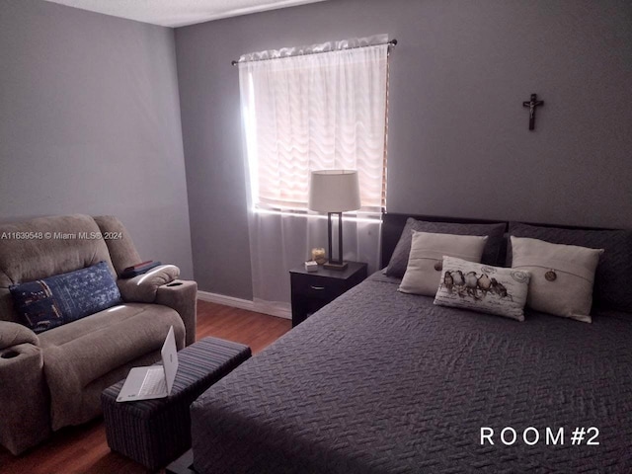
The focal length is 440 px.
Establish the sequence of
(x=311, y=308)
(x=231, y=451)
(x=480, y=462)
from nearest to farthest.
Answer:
(x=480, y=462) < (x=231, y=451) < (x=311, y=308)

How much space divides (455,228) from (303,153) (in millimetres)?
1318

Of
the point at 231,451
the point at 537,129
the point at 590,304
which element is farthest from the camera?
the point at 537,129

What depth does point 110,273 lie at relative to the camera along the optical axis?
2938 millimetres

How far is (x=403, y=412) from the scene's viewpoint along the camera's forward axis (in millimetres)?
1438

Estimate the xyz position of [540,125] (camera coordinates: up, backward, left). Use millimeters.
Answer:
(654, -2561, -1322)

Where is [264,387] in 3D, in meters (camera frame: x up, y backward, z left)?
(-0.55, -1.60, 0.19)

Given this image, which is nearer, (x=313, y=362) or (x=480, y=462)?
(x=480, y=462)

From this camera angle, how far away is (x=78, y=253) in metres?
2.88

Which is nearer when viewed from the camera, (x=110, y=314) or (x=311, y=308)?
(x=110, y=314)

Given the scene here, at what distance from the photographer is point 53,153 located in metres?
3.01

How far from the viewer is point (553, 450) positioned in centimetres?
125

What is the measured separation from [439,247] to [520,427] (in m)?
1.25

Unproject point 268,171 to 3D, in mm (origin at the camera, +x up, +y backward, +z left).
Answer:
(536, -3555, 391)

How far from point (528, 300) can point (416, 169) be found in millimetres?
1178

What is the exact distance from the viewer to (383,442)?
1.31m

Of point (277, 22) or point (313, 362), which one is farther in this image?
point (277, 22)

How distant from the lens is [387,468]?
122 cm

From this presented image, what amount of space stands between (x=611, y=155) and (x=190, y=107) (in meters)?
3.17

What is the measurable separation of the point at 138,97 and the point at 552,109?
3018 mm

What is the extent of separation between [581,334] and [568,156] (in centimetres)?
111

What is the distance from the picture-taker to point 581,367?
5.48 ft

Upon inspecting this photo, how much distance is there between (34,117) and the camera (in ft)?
9.47
